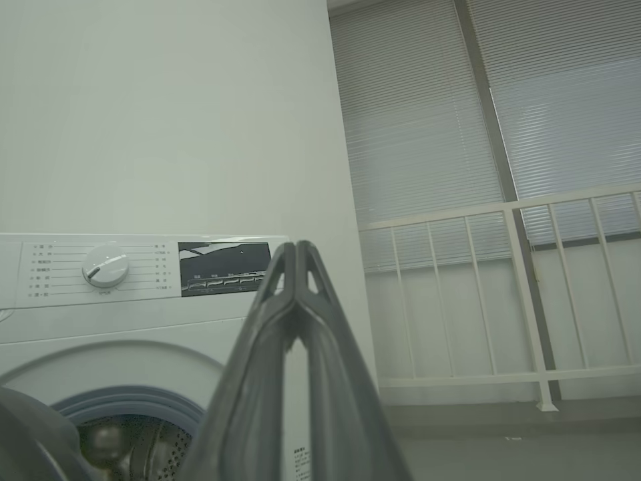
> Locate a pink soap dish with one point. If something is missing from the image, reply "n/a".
n/a
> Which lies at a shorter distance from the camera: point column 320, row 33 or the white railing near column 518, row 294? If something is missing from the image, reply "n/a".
Point column 320, row 33
